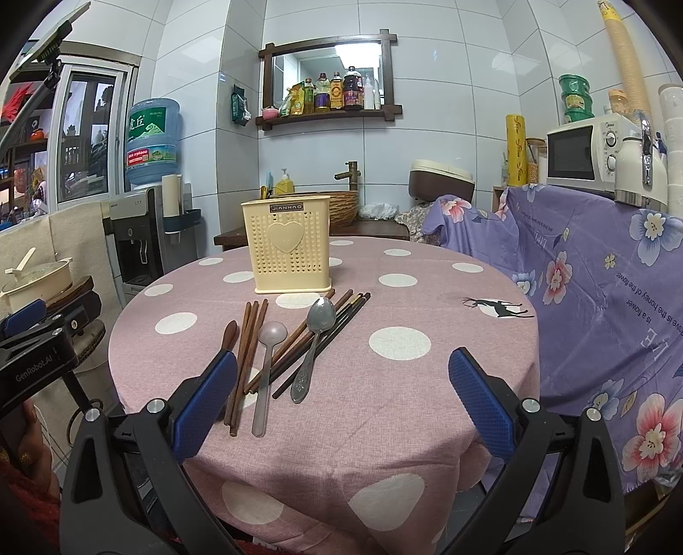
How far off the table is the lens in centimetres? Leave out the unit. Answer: 17.0
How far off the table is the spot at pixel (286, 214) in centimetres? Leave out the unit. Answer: 13.0
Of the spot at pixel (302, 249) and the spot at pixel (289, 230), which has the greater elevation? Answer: spot at pixel (289, 230)
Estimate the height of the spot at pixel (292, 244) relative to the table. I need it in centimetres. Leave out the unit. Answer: 8.3
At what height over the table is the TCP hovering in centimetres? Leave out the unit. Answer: 9.2
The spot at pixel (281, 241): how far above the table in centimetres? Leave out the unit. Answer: 8.8
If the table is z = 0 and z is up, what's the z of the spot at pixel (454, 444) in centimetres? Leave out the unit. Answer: 0.0
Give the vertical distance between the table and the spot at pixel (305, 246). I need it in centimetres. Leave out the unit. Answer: 7.7
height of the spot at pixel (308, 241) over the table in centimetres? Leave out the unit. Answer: 8.6
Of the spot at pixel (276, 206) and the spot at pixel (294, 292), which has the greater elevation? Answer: spot at pixel (276, 206)
